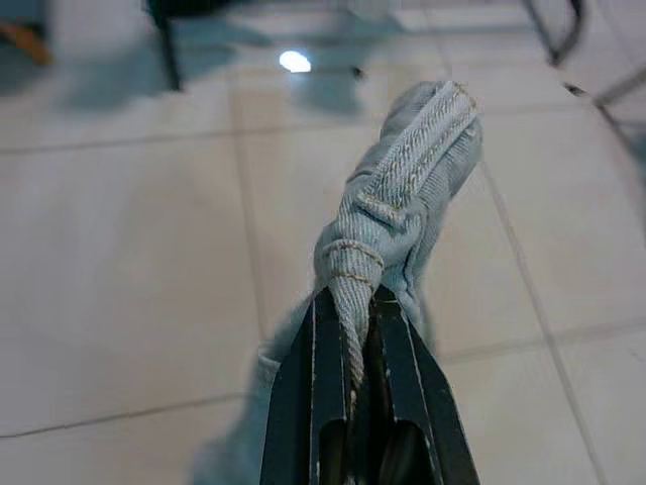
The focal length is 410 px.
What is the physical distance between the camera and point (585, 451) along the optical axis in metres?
0.78

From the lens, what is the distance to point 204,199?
85.7 centimetres

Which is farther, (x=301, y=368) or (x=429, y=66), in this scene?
(x=429, y=66)

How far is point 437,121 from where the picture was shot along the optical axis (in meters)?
0.12

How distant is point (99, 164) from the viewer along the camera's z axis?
0.86 metres

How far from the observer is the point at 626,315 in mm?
865

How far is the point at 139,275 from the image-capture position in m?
0.81

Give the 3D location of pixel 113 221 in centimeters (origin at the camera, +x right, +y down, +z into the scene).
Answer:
(-43.5, -3.6, 82.8)

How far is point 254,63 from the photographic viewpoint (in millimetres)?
1009

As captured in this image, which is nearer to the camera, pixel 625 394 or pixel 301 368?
pixel 301 368

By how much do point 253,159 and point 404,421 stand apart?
2.884 feet

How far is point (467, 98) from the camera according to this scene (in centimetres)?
12.3

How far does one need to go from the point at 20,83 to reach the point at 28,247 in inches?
15.56

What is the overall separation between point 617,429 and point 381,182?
969mm

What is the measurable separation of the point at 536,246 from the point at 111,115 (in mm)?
990

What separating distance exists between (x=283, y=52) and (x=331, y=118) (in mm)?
238

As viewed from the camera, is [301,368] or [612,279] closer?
[301,368]

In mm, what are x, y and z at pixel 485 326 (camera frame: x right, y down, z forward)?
(322, 178, 826)

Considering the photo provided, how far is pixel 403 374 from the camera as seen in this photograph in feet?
0.23

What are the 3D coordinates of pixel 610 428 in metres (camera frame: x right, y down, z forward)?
(0.557, 0.373, 0.795)

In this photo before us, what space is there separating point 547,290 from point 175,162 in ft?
2.78
